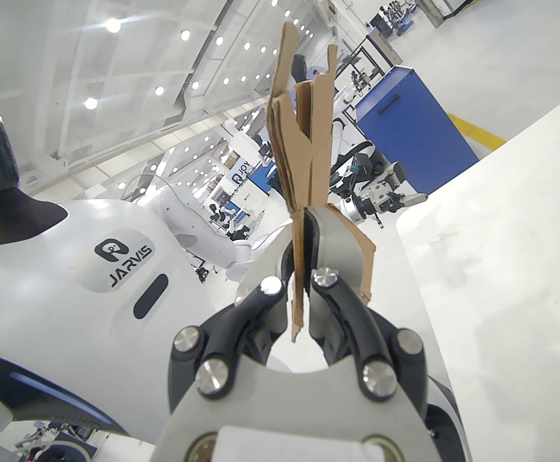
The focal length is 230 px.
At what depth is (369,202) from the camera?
0.539 m

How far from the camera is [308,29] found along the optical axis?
5518mm

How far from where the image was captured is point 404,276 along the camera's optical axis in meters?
1.453

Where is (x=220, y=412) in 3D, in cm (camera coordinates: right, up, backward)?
(-1.4, -4.3, -5.5)

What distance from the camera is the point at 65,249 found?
0.253m

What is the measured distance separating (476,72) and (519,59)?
0.522 meters

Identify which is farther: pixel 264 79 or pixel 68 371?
pixel 264 79

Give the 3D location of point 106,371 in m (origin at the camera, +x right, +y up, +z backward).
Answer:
(-0.190, -0.155, -0.254)

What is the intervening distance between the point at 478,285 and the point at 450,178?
1.343 metres

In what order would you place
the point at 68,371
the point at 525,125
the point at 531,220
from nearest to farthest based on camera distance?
the point at 68,371 → the point at 531,220 → the point at 525,125

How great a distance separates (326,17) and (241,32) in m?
2.159

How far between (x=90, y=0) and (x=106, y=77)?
1265 mm

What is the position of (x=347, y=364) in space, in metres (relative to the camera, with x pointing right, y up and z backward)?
(0.019, -0.037, -0.062)

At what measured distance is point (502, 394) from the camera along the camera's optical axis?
0.294 meters

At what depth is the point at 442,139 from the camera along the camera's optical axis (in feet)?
4.236

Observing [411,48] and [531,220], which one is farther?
[411,48]

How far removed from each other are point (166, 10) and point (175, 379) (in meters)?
5.638

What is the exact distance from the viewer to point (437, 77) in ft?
10.124

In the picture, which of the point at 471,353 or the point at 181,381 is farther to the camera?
the point at 471,353

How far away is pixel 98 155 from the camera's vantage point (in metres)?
4.679

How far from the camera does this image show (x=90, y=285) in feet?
0.819

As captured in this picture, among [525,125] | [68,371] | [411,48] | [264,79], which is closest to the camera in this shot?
[68,371]

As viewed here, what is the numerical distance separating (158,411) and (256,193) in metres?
5.271
